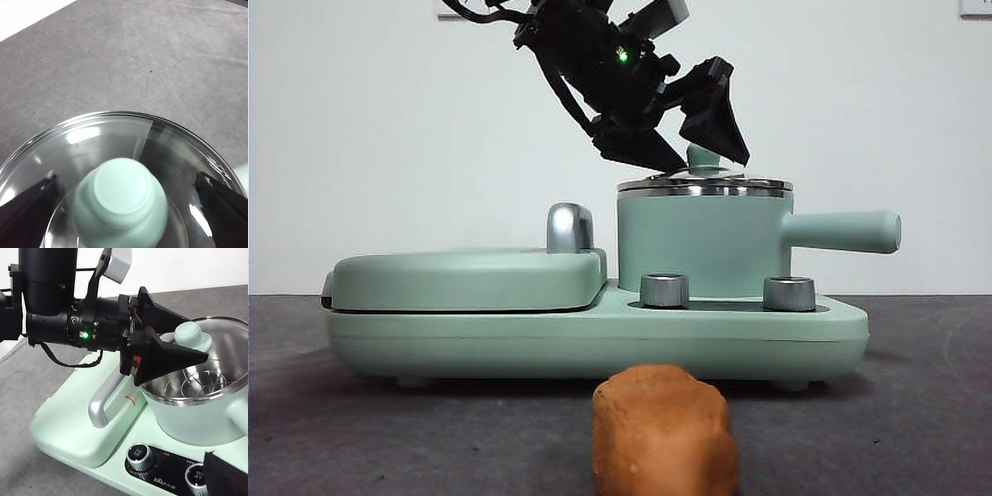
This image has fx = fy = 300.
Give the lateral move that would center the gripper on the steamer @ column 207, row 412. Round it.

Right: 12 centimeters.

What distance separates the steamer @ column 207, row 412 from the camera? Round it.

34 centimeters.

